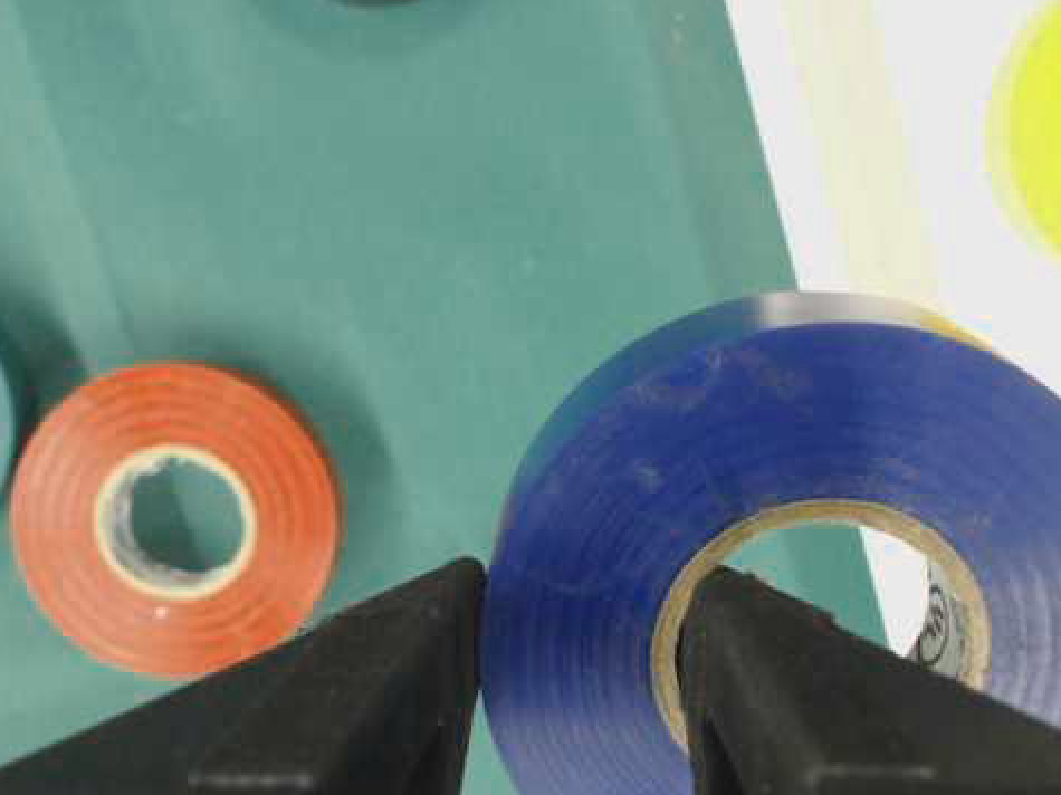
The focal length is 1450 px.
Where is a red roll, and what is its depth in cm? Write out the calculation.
Position in the image: (144, 617)
Edges: (24, 577), (325, 457)
Span in the image = sqrt((325 - 24)**2 + (577 - 457)**2) = 324 px
Physical span ~ 7.4 cm
Depth = focal length * physical span / span in the image = 1450 * 7.4 / 324 = 33.1 cm
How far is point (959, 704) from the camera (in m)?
0.102
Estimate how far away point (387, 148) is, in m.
0.333
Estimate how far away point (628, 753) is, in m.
0.152
